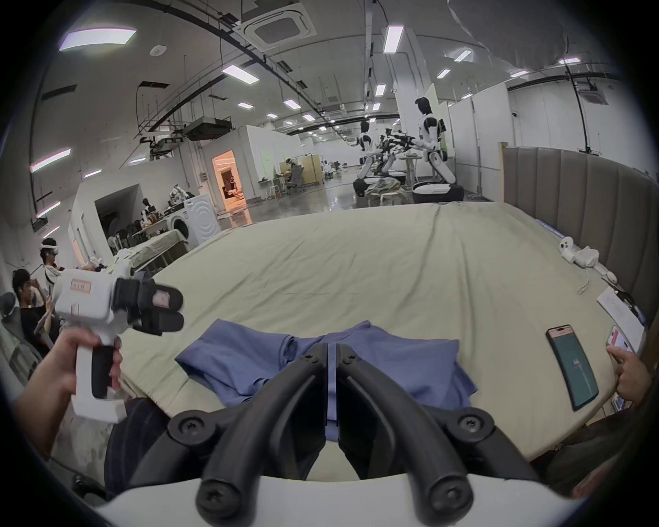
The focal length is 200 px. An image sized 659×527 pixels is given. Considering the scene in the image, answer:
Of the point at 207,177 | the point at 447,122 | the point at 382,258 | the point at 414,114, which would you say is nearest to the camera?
the point at 382,258

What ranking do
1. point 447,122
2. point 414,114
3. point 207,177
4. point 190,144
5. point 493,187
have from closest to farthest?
point 493,187 < point 447,122 < point 414,114 < point 190,144 < point 207,177

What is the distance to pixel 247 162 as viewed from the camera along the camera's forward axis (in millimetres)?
6415

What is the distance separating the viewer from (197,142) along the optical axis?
18.832ft

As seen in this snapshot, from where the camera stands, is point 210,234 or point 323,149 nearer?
point 210,234

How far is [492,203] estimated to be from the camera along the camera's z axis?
85.3 centimetres

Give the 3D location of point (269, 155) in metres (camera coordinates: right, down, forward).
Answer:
(-2.523, -4.555, 7.197)

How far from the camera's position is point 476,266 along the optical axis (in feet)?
1.31

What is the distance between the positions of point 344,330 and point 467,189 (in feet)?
13.48

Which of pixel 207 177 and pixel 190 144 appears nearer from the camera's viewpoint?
pixel 190 144

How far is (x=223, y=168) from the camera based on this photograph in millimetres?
6692

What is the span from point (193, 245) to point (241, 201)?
18.546 ft

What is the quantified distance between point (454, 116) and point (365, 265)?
14.163ft

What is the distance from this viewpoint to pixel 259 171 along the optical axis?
6702 mm

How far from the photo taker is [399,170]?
4821 millimetres

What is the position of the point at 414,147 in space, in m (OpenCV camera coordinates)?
(1.124, -1.541, 2.122)

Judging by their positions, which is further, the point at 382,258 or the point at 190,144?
the point at 190,144

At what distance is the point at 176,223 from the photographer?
2.28m

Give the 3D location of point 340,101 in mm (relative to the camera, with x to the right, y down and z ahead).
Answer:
(501, -7075, 6556)

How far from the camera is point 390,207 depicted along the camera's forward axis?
1046 millimetres

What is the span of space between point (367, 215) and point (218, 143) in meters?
8.23

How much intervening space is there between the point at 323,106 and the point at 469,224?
911.0 cm

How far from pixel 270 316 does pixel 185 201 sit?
2.74 metres
